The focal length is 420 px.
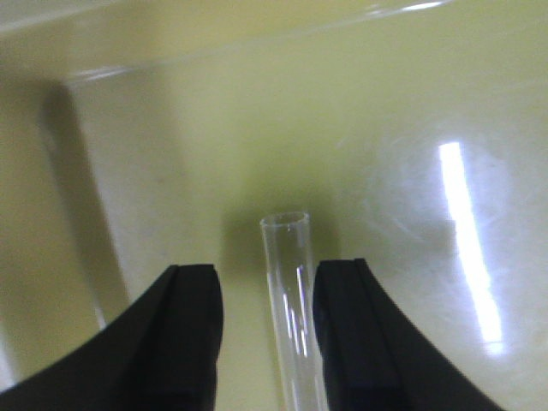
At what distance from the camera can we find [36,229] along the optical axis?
0.434 feet

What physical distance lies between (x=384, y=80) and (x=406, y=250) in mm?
56

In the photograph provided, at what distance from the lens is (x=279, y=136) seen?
139 millimetres

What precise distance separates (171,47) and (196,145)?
0.104 ft

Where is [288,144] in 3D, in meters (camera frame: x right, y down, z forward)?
(0.008, -0.014, 0.139)

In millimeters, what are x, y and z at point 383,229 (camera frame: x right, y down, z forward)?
(39, 14, 141)

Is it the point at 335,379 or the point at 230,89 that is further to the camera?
the point at 230,89

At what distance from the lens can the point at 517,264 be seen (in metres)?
0.14

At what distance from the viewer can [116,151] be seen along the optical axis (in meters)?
0.14

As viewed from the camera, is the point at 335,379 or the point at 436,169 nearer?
the point at 335,379

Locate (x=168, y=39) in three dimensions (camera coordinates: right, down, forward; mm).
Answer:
(-29, -44, 125)

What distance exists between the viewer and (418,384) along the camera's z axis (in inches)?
2.58

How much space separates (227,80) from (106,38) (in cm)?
3.8

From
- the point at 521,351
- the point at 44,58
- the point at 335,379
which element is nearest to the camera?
the point at 335,379

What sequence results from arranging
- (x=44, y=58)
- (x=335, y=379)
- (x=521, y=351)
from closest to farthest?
(x=335, y=379), (x=44, y=58), (x=521, y=351)

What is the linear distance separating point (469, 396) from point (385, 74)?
96mm

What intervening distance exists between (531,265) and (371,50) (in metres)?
0.09

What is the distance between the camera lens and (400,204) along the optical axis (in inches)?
5.48

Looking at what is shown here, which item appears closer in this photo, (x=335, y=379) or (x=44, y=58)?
(x=335, y=379)

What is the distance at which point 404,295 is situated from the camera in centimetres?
14.5

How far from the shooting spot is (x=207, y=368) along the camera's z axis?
0.263 feet

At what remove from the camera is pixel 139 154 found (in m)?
0.14

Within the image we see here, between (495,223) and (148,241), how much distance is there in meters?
0.12
